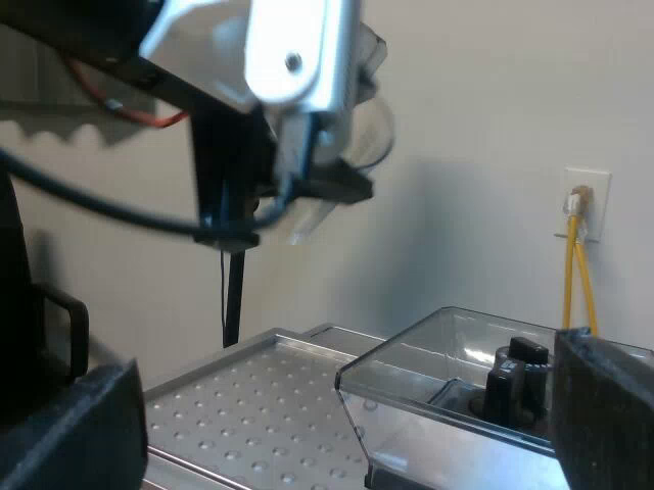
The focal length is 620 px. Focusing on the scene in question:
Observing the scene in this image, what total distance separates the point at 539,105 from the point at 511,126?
0.058m

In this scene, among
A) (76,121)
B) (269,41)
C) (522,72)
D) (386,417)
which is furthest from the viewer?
(76,121)

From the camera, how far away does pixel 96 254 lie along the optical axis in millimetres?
1829

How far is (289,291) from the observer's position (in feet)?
4.815

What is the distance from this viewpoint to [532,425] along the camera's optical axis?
1.055 ft

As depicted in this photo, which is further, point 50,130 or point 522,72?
point 50,130

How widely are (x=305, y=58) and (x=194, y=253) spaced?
1.425m

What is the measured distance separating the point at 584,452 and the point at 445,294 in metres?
1.173

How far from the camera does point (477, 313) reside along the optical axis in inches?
16.60

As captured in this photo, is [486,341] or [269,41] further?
[486,341]

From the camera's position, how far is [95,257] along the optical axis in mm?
1835

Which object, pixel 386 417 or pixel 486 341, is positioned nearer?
pixel 386 417

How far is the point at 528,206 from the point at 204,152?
3.156ft

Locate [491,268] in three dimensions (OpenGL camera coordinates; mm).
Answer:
(295, -24, -1195)

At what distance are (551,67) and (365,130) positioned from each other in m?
0.881

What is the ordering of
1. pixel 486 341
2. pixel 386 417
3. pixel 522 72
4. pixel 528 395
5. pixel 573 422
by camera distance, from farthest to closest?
pixel 522 72 > pixel 486 341 > pixel 528 395 > pixel 386 417 > pixel 573 422

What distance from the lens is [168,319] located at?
1.661 m

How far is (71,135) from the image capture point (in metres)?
1.823

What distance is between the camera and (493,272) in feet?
3.915

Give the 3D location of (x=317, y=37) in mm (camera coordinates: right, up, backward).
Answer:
(-6, 66, -189)

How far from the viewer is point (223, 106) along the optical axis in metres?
0.256

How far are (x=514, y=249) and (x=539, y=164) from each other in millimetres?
160

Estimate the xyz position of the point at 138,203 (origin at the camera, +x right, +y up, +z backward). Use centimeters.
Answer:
(-53.3, 14.2, -168.9)
